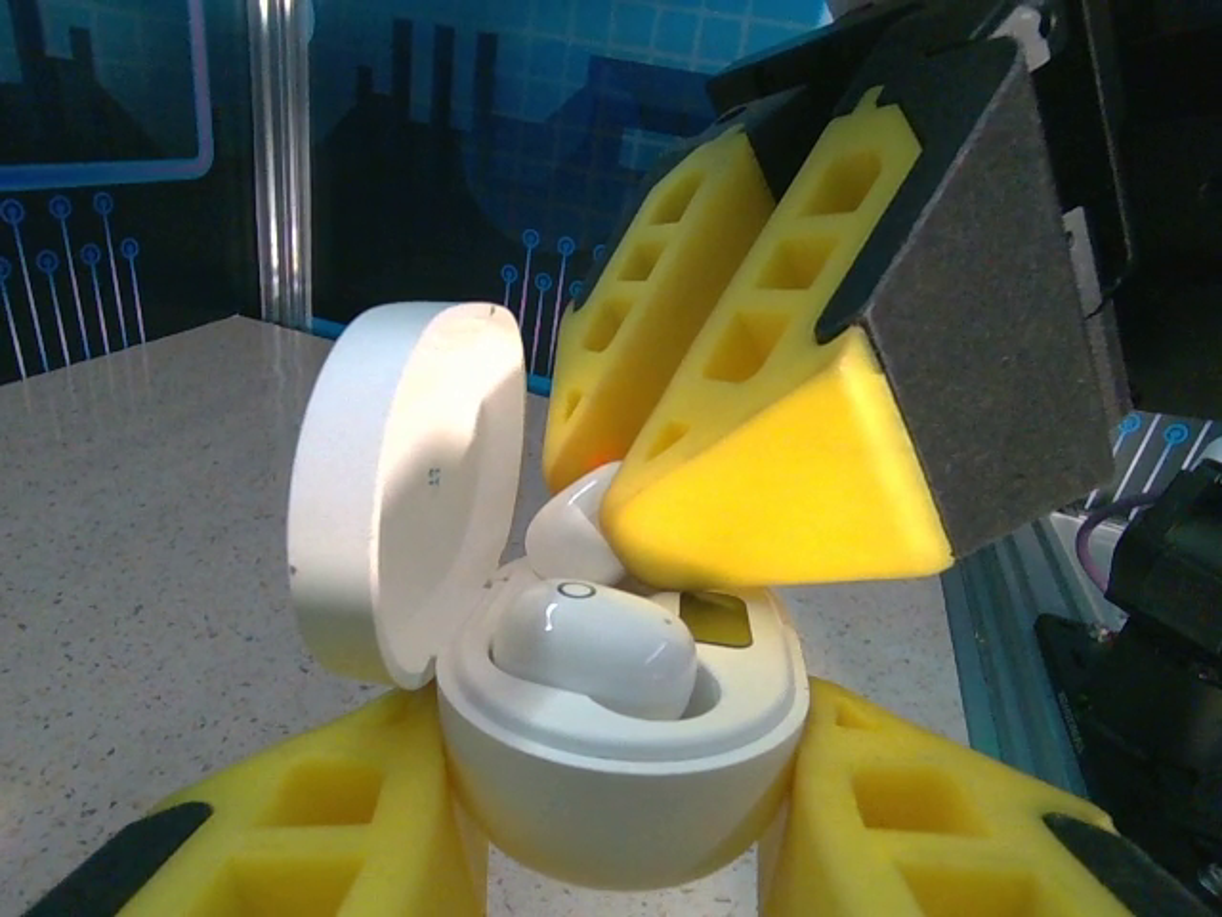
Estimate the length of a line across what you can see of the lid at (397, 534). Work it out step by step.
Physical span ≈ 3.6 cm
Opposite edges: (379, 681), (426, 304)
Span in the image = sqrt((426 - 379)^2 + (681 - 304)^2) = 380 px
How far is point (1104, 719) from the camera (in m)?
0.38
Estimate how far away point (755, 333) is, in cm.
9.0
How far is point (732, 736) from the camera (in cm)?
6.6
